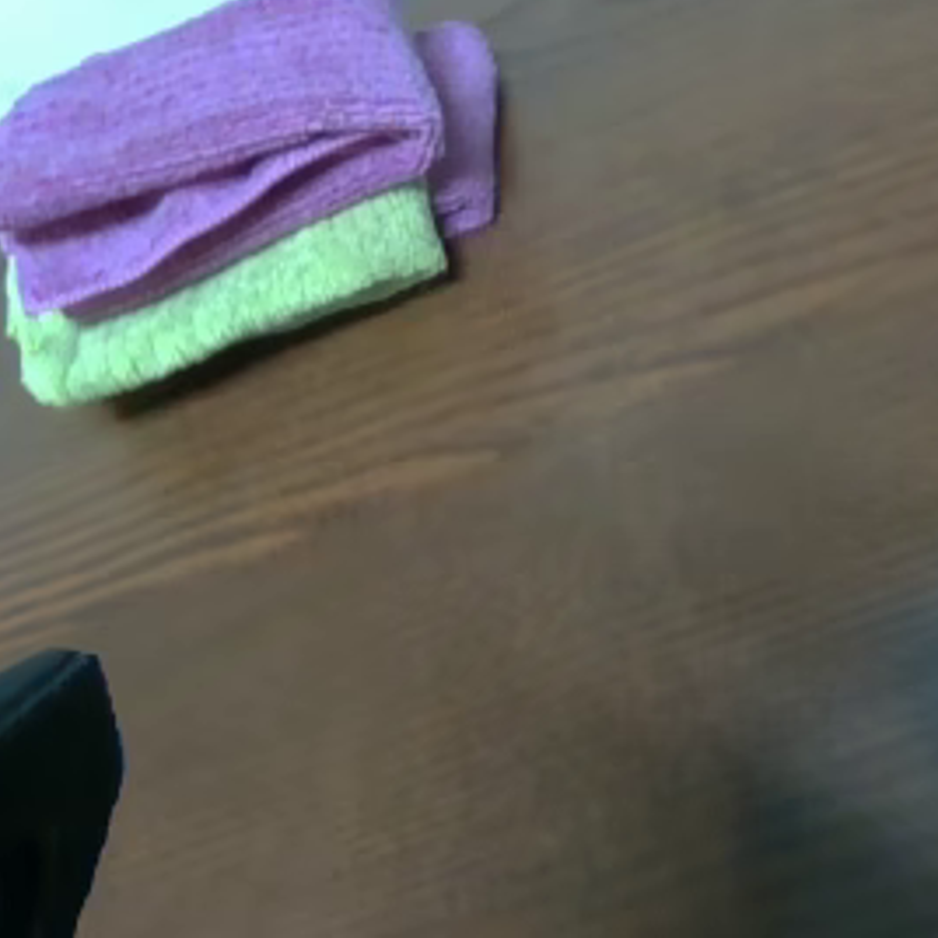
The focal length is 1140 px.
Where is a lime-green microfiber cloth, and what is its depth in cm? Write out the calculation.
Pixel: (369, 253)
Endpoints: (17, 342), (441, 251)
Size in the image = √((441 − 17)² + (342 − 251)²) = 434 px
Actual size ≈ 14.1 cm
Distance = focal length × actual size ÷ size in the image = 1140 × 14.1 ÷ 434 = 37.0 cm
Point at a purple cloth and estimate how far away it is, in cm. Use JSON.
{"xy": [229, 131], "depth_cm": 35.5}
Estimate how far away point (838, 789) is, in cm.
23.0
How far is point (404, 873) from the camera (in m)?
0.25
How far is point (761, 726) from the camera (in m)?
0.24
